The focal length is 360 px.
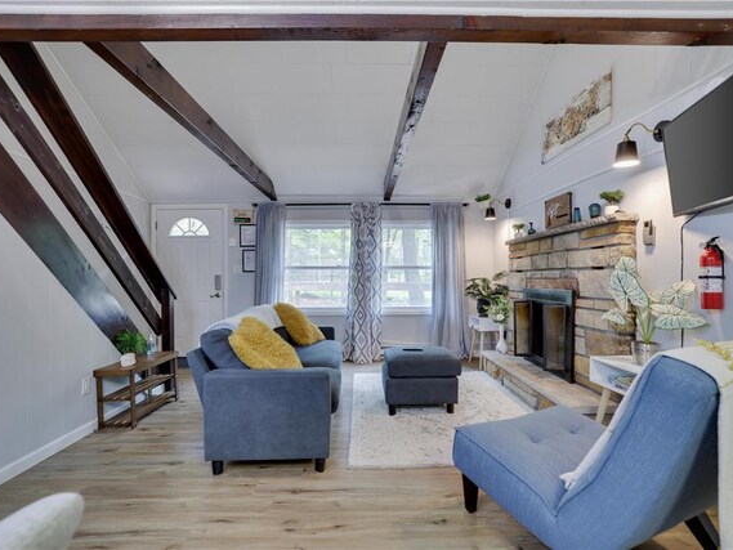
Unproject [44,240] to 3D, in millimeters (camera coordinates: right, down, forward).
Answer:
(-2036, -220, 2353)

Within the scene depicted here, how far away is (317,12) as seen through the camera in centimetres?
153

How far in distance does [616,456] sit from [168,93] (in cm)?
302

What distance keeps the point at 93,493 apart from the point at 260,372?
41.0 inches

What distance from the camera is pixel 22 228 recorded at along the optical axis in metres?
2.21

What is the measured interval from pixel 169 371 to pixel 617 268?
382 centimetres

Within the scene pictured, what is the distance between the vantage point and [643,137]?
2433mm

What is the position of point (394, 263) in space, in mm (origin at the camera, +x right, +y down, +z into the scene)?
(413, -166, 5243)

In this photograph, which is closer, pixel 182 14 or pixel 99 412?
pixel 182 14

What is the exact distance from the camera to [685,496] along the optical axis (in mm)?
1122

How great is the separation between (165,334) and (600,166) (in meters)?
4.18

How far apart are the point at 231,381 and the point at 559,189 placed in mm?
3235

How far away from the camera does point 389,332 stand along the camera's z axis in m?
5.17

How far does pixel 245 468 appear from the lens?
86.6 inches

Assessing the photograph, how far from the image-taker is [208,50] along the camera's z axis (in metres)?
3.22

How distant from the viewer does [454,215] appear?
502cm

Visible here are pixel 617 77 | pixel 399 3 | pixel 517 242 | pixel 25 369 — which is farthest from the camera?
pixel 517 242

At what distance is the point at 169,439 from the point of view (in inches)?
102

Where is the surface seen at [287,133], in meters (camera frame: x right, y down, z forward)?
(-0.86, -1.56, 4.03)

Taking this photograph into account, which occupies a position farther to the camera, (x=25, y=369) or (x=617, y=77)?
(x=617, y=77)

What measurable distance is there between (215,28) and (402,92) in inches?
93.4

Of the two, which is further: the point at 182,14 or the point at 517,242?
the point at 517,242

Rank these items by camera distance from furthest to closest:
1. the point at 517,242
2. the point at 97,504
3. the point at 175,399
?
the point at 517,242
the point at 175,399
the point at 97,504
